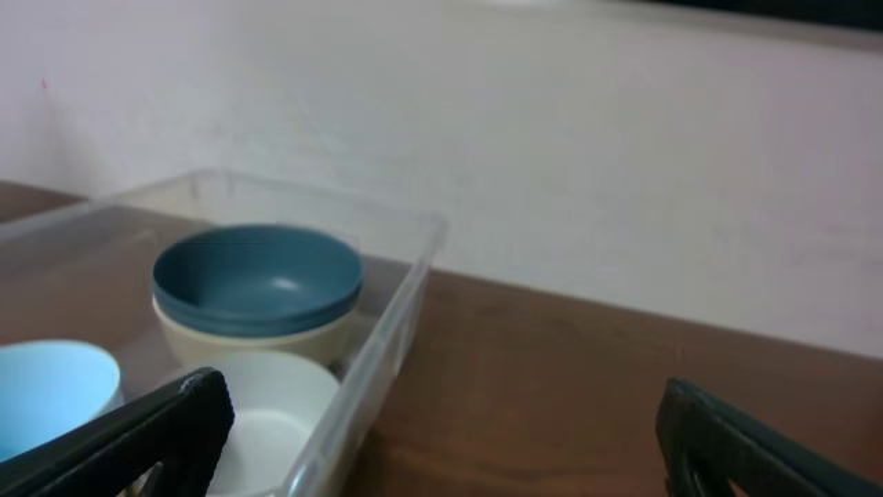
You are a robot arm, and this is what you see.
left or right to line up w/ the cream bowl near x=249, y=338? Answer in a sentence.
Pretty sure it's left.
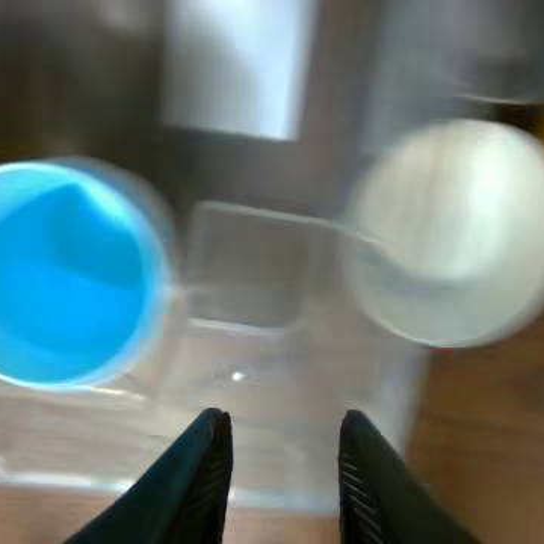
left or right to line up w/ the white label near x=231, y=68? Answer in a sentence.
Pretty sure it's left.
